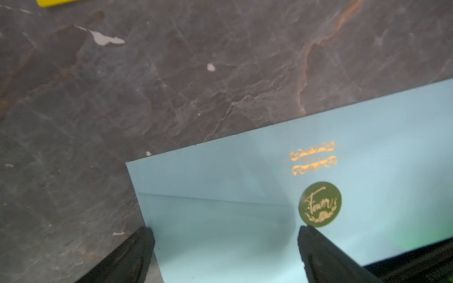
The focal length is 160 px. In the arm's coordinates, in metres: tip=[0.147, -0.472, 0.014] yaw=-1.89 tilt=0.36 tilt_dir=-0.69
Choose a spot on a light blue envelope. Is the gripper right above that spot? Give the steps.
Light blue envelope: at (220, 183)
Going straight down, the gripper lands at: (223, 227)
Gap right in the image ≈ -0.002 m
Gap up in the image ≈ 0.027 m
Image right, in the arm's axes = (cos(yaw), sin(yaw)) = (cos(-1.89), sin(-1.89)) = (-0.314, -0.949)
Image up, in the arm's axes = (-sin(yaw), cos(yaw)) = (0.949, -0.314)
Move = gap right × image right + gap up × image up = -0.002 × (-0.314, -0.949) + 0.027 × (0.949, -0.314) = (0.026, -0.007) m
New position = tip + move = (0.147, -0.472) + (0.026, -0.007) = (0.173, -0.479) m
Length of the move = √(0.026² + (-0.007)²) = 0.027 m
Lined up (within 0.02 m)? 0.027 ≥ 0.02, so no
